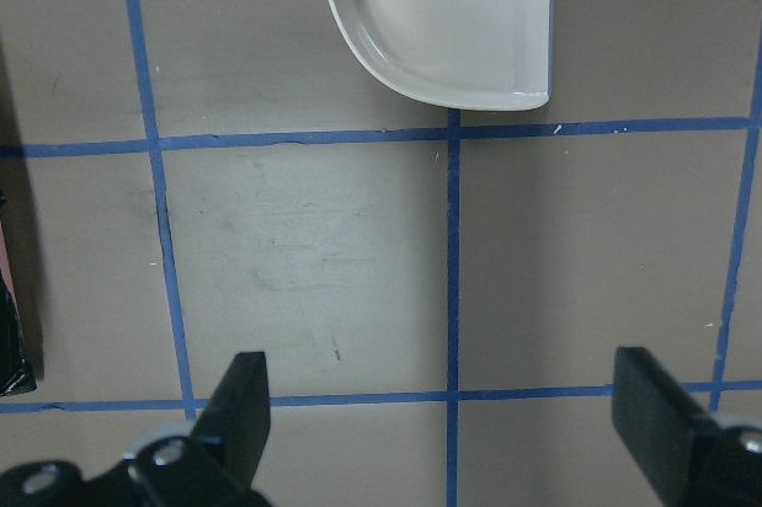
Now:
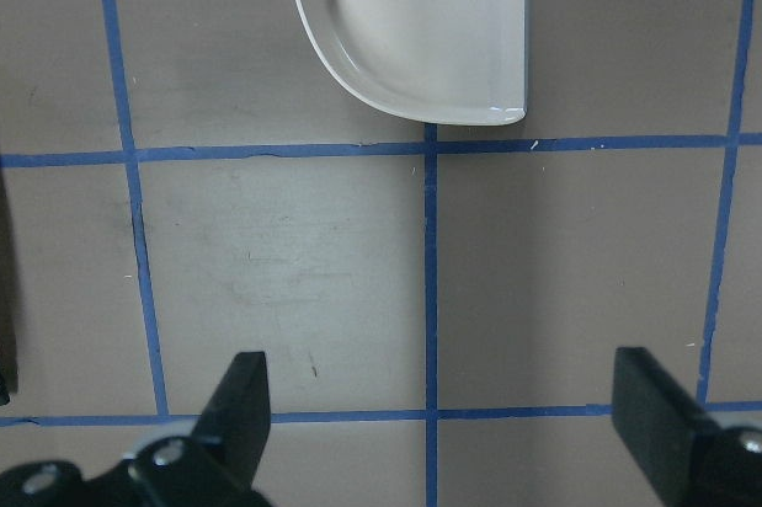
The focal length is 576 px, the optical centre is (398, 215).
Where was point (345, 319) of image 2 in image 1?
[368, 304]
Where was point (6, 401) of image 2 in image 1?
[33, 388]
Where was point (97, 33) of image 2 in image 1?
[120, 21]
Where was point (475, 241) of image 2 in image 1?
[498, 226]
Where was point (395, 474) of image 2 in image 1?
[418, 454]
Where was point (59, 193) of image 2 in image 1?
[83, 182]
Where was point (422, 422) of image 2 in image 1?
[443, 404]
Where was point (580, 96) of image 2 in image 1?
[603, 81]
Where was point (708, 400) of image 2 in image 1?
[724, 380]
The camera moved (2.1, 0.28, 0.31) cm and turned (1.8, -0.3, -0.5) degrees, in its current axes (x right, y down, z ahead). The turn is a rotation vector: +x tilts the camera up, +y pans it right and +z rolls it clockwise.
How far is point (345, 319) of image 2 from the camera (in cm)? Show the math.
In image 1: (368, 304)
Lens distortion: small
Corrected for the turn = (368, 304) rotated by (-1.8, 0.3, 0.5) degrees = (370, 322)
Disparity in x = 370 - 345 = 25 px
Pixels from centre = 370 - 398 = -28 px
Depth = (focal length * move right - pixels from centre * move ahead) / disparity = (576 * 2.1 - (-28) * 0.31) / 25 = (1209.6 - (-8.68)) / 25 = 1218.28 / 25 = 48.7 cm
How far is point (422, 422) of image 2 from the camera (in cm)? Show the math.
In image 1: (443, 404)
Lens distortion: small
Corrected for the turn = (443, 404) rotated by (-1.8, 0.3, 0.5) degrees = (445, 425)
Disparity in x = 445 - 422 = 23 px
Pixels from centre = 445 - 398 = 47 px
Depth = (focal length * move right - pixels from centre * move ahead) / disparity = (576 * 2.1 - 47 * 0.31) / 23 = (1209.6 - 14.57) / 23 = 1195.03 / 23 = 52.0 cm
